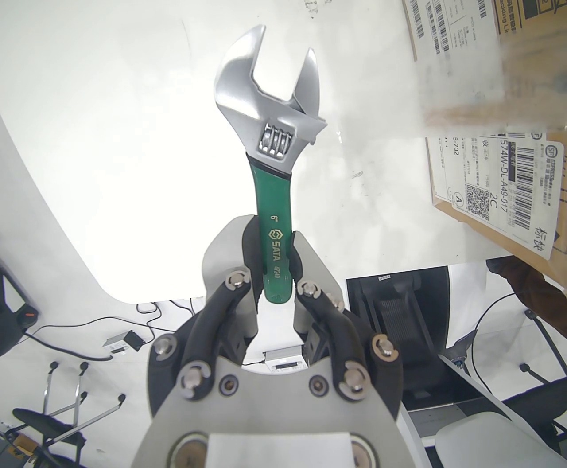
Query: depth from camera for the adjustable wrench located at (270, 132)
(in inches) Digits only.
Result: 3.6
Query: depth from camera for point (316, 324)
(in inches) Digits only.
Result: 3.1
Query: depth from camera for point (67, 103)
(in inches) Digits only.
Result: 8.8
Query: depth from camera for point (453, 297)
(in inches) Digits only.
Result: 24.8
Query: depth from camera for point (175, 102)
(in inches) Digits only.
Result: 8.7
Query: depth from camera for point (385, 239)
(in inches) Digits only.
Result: 10.9
